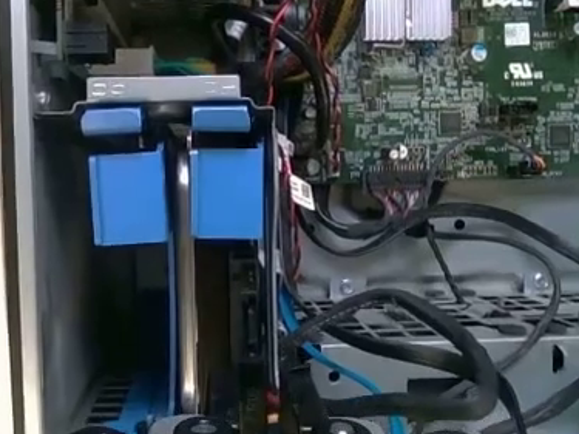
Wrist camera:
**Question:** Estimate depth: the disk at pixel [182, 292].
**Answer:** Along the camera's viewing axis, the disk at pixel [182, 292] is 0.184 m out.

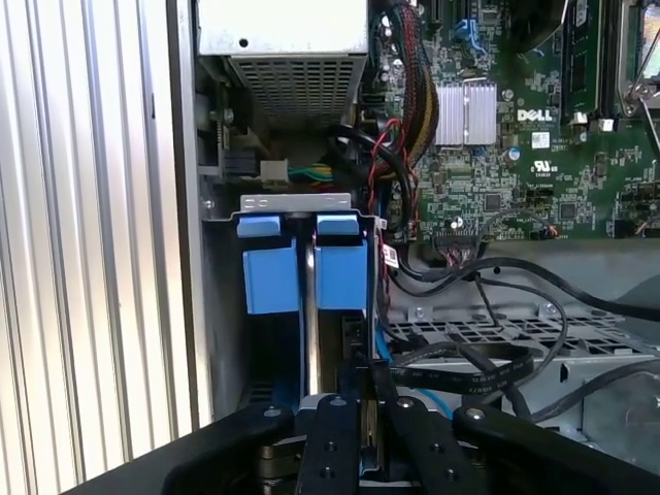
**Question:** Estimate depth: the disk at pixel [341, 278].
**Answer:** Along the camera's viewing axis, the disk at pixel [341, 278] is 0.169 m out.

